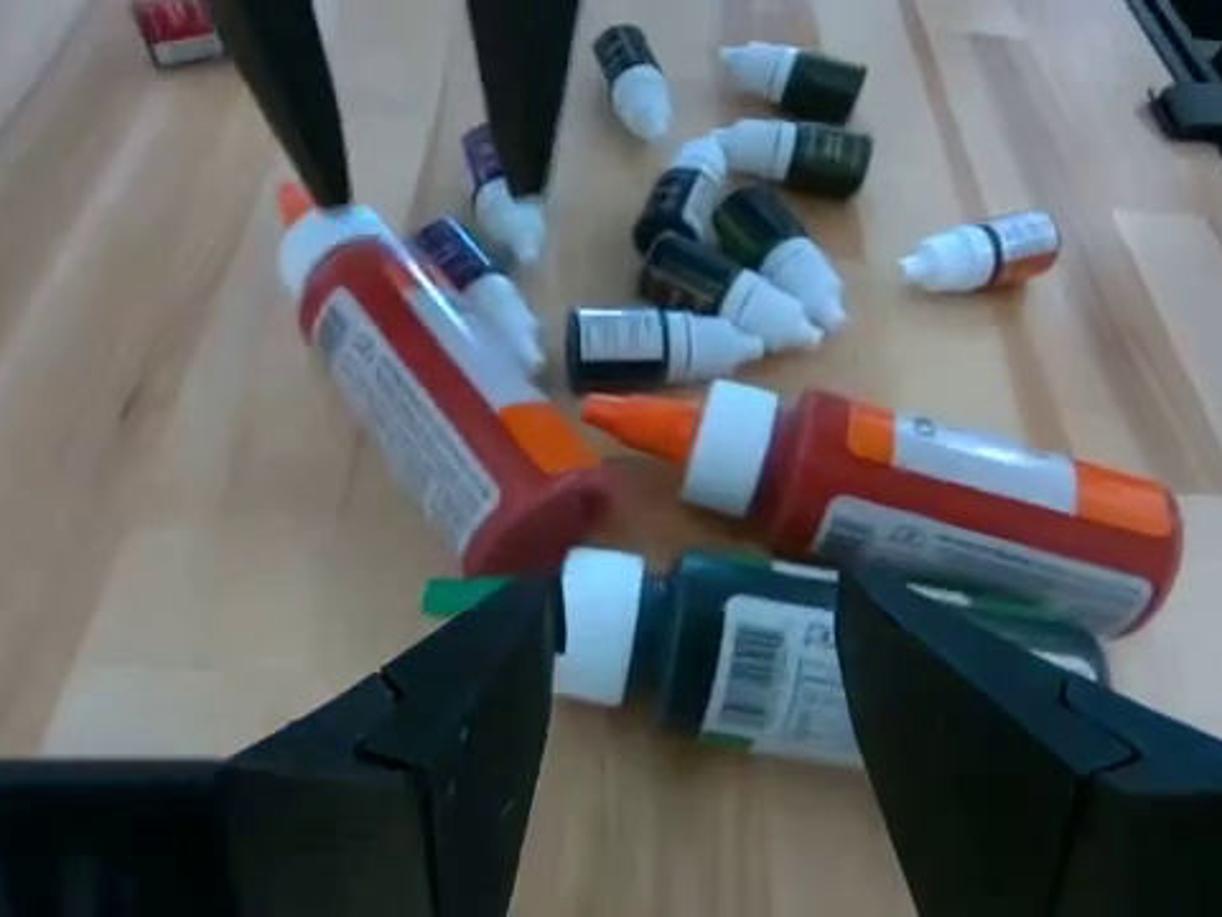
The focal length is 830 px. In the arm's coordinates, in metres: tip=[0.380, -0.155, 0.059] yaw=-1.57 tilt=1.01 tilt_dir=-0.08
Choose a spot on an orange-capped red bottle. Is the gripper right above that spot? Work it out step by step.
Orange-capped red bottle: pixel (996, 518)
Spot straight below the gripper: (654, 724)
Error right in the picture: about 0.065 m
Error up in the picture: about 0.038 m
Picture right, in the arm's axes = (cos(yaw), sin(yaw)) = (cos(-1.57), sin(-1.57)) = (0.001, -1.000)
Picture up, in the arm's axes = (-sin(yaw), cos(yaw)) = (1.000, 0.001)
Move = error right * picture right + error up * picture up = 0.065 * (0.001, -1.000) + 0.038 * (1.000, 0.001) = (0.038, -0.065) m
Goal = tip + move = (0.380, -0.155) + (0.038, -0.065) = (0.418, -0.220) m
Distance to move = sqrt(0.038^2 + (-0.065)^2) = 0.075 m
Lined up (within 0.02 m)? 0.075 >= 0.02, so no
